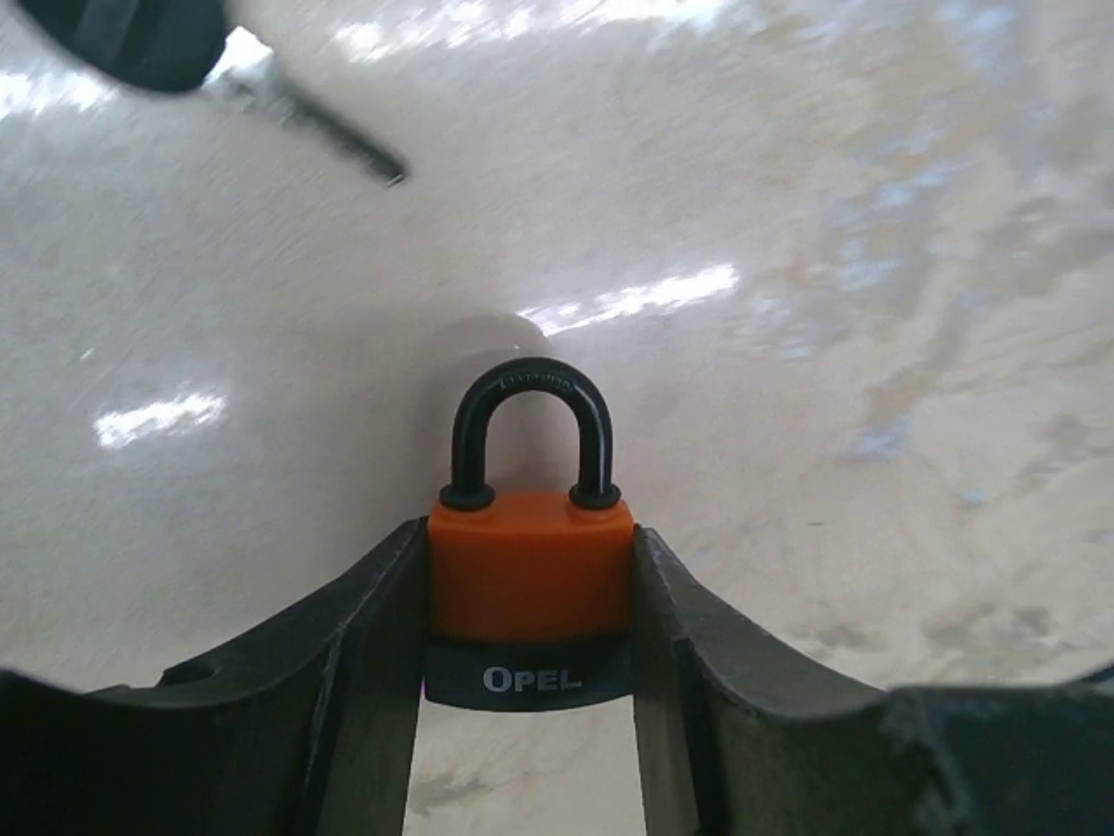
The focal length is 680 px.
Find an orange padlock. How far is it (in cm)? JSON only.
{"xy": [531, 565], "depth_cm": 13.0}
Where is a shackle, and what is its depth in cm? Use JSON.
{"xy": [519, 375], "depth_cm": 13.1}
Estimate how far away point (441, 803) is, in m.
0.195
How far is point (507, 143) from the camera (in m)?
0.133
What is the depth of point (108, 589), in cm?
14.4
